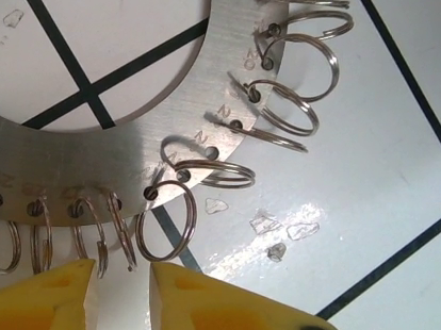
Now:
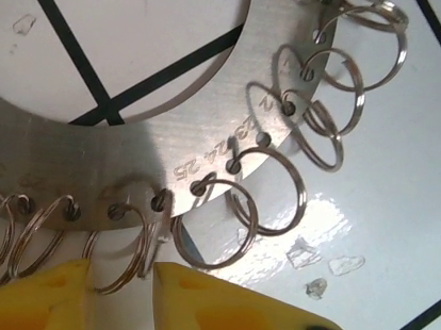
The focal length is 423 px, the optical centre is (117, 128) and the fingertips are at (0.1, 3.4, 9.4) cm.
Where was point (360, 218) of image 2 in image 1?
[314, 191]
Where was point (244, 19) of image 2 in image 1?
[208, 15]
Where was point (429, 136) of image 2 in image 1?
[374, 117]
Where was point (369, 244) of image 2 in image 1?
[322, 213]
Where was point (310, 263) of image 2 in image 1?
[271, 229]
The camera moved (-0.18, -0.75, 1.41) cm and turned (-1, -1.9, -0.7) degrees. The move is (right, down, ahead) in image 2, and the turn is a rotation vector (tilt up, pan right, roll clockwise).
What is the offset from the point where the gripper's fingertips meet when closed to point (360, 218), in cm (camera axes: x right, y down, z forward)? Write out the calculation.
In image 1: (314, 191)
Lens distortion: small
Corrected for the turn = (314, 191) rotated by (1, 1.9, 0.7) degrees = (330, 187)
Parallax in y = 187 − 218 = -31 px
Pixels from centre = 187 − 128 = 59 px
Depth = (focal length × move down − pixels from centre × move ahead) ÷ parallax = (423 × (-0.75) − 59 × 1.41) ÷ (-31) = (-317.25 − 83.19) ÷ (-31) = -400.44 ÷ (-31) = 12.9 cm
Right of the camera = (x − centre x) × depth ÷ focal length = (360 − 117) × 12.9 ÷ 423 = 7.4 cm
Down from the camera = (y − centre y) × depth ÷ focal length = (218 − 128) × 12.9 ÷ 423 = 2.7 cm
From the fingertips = (right, down, depth) − fingertips = (7.4, 2.7, 12.9) − (0.1, 3.4, 9.4) = (7.3, -0.7, 3.5) cm
Between the fingers? no
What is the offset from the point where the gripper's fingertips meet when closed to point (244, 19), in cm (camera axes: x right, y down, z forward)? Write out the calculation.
In image 1: (208, 15)
Lens distortion: small
Corrected for the turn = (208, 15) rotated by (1, 1.9, 0.7) degrees = (225, 7)
Parallax in x = 225 − 244 = -19 px
Pixels from centre = 225 − 117 = 108 px
Depth = (focal length × move right − pixels from centre × move ahead) ÷ parallax = (423 × (-0.18) − 108 × 1.41) ÷ (-19) = (-76.14 − 152.28) ÷ (-19) = -228.42 ÷ (-19) = 12.0 cm
Right of the camera = (x − centre x) × depth ÷ focal length = (244 − 117) × 12.0 ÷ 423 = 3.6 cm
Down from the camera = (y − centre y) × depth ÷ focal length = (19 − 128) × 12.0 ÷ 423 = -3.1 cm
From the fingertips = (right, down, depth) − fingertips = (3.6, -3.1, 12.0) − (0.1, 3.4, 9.4) = (3.5, -6.5, 2.6) cm
Between the fingers? no
